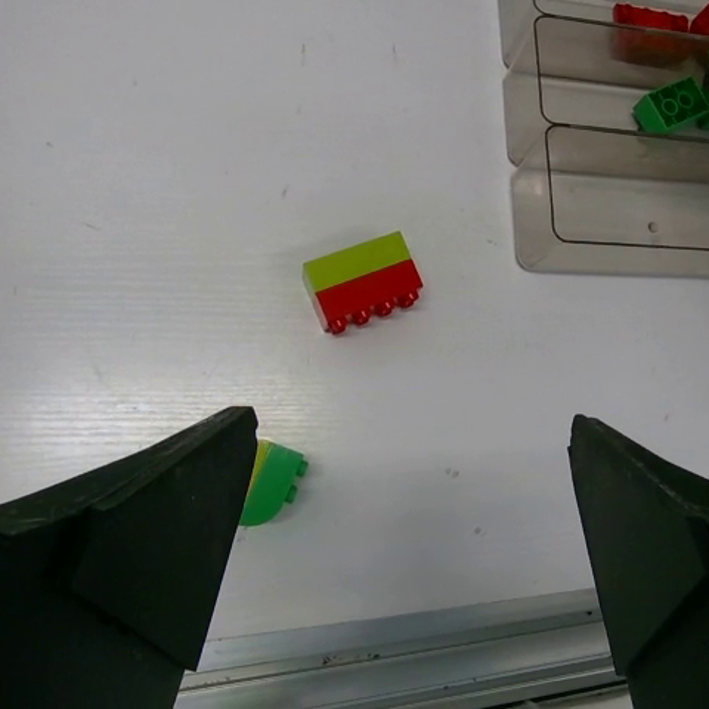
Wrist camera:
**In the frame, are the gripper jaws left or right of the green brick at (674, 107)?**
left

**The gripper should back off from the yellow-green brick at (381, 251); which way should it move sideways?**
right

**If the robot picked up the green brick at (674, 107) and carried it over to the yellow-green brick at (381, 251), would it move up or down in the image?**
down

